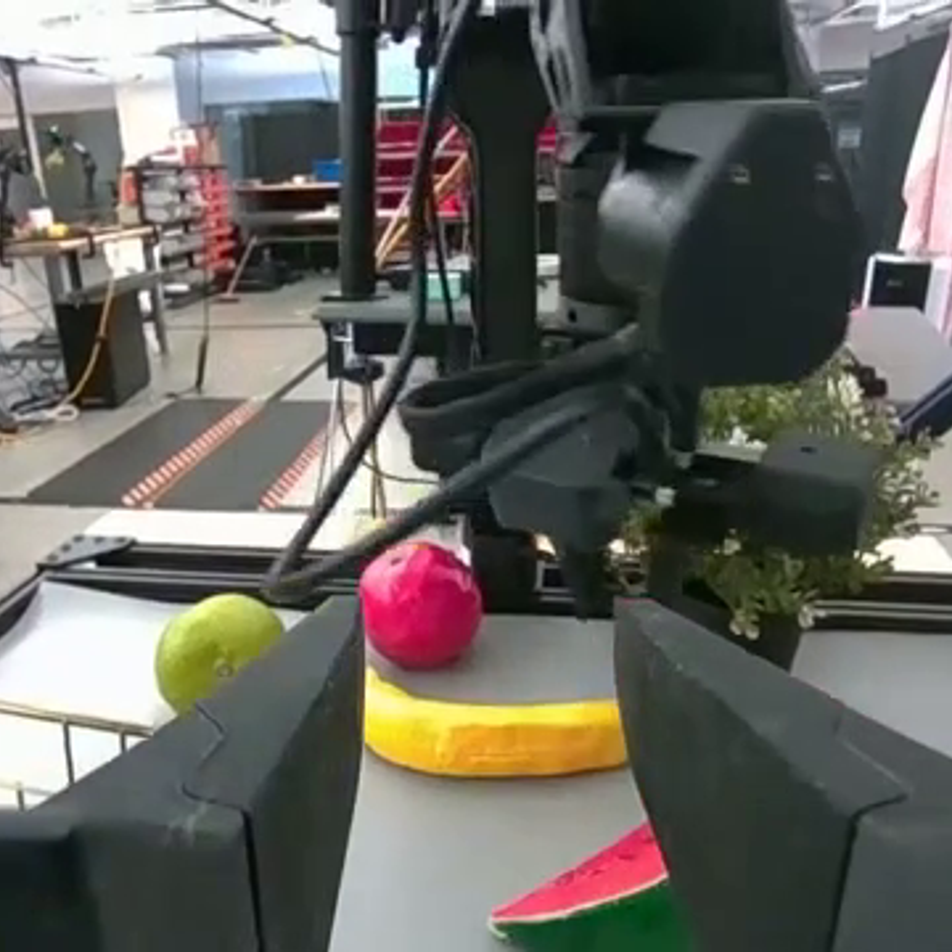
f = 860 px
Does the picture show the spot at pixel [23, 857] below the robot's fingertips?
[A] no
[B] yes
B
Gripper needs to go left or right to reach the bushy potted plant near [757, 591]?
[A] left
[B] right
B
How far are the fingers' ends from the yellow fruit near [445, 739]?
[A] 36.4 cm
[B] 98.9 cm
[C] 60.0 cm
A
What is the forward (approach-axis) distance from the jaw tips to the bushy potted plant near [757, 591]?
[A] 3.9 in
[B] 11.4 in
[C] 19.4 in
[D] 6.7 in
B
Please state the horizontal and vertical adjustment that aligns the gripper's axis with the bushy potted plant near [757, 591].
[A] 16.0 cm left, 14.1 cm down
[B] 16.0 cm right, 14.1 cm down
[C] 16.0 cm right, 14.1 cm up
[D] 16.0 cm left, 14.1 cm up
B
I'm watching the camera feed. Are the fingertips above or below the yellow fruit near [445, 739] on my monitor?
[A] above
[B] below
A
